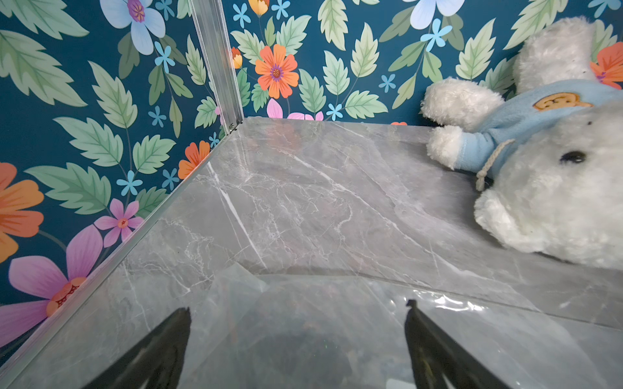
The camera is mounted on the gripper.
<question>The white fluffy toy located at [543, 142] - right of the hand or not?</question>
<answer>Yes.</answer>
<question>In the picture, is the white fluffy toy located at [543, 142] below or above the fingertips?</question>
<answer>Above.</answer>
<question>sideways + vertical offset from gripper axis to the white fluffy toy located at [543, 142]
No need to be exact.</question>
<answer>Right: 21cm and up: 4cm.</answer>
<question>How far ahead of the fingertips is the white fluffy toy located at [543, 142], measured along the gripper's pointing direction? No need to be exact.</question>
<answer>13cm.</answer>
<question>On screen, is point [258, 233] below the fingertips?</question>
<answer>No.</answer>
